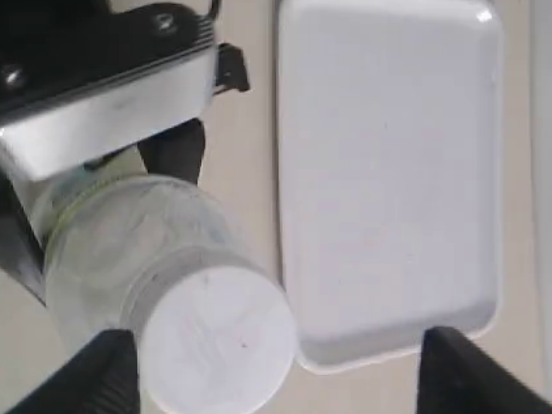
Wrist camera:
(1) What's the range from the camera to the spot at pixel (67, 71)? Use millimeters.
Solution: 185 mm
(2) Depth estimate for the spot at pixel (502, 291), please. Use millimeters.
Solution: 516 mm
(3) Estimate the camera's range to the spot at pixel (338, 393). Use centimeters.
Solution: 45.2 cm
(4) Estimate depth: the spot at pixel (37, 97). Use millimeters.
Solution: 183 mm
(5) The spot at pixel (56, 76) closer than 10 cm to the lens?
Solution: nope
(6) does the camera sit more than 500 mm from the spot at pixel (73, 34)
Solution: nope
